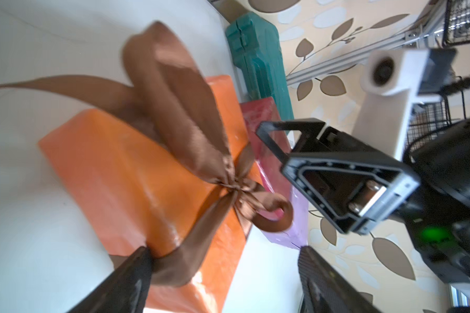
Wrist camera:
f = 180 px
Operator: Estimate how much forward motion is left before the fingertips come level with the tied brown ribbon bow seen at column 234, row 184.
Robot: It's 0.058 meters.
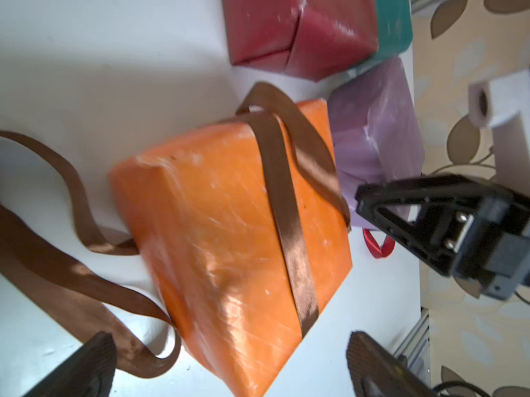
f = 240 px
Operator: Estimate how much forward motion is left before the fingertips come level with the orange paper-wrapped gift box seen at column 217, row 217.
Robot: It's 0.031 meters.
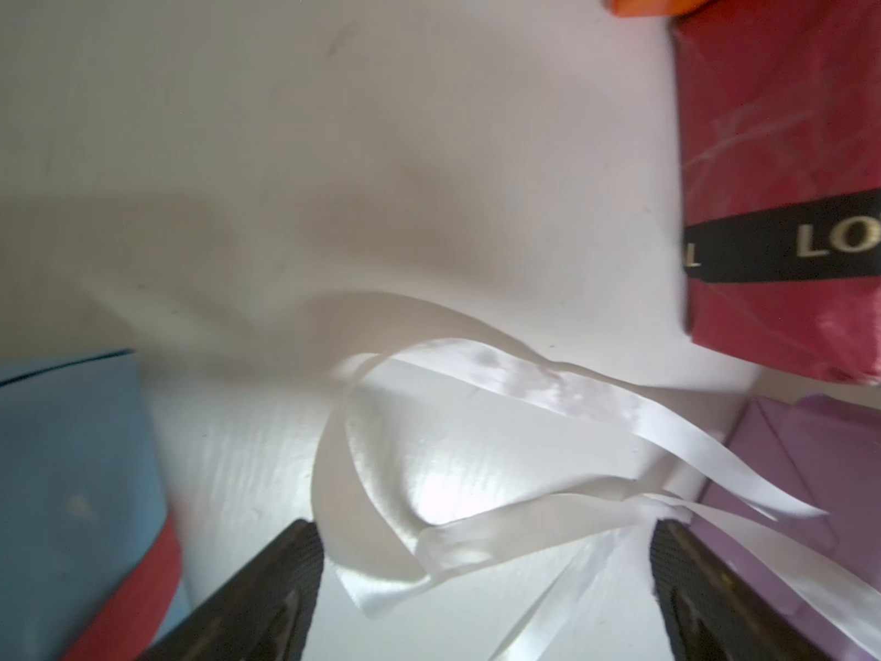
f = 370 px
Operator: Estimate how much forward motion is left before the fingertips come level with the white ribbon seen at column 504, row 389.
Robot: It's 0.068 meters.
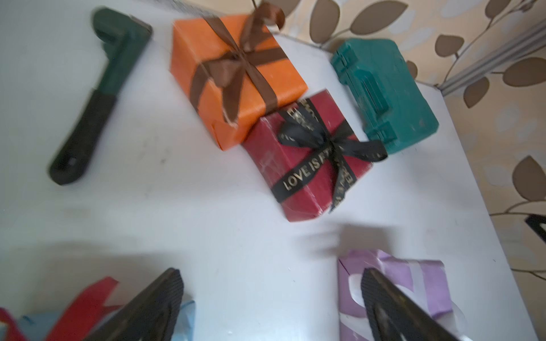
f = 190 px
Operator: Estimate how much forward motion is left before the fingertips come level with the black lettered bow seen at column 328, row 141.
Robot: It's 0.172 meters.
